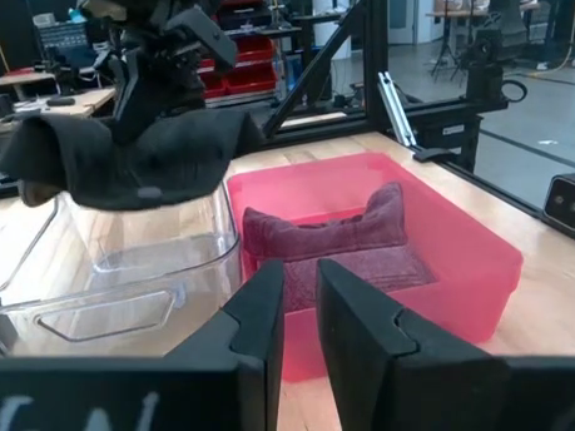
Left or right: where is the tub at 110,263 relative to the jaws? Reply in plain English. Going by the photo, left.
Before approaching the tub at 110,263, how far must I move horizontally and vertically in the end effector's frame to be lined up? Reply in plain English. Move the gripper 188 millimetres left and 164 millimetres down.
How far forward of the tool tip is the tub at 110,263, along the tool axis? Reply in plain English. Close to 321 millimetres.
